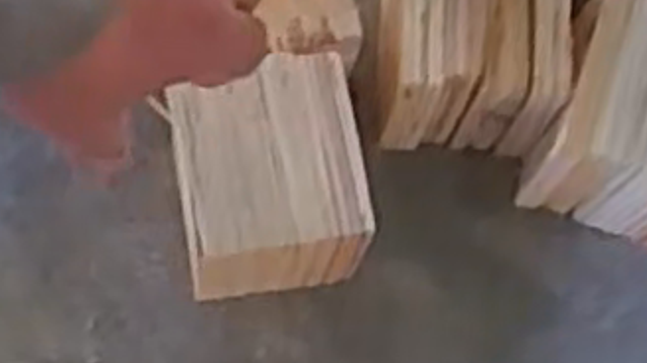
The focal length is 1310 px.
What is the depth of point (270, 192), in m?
0.59
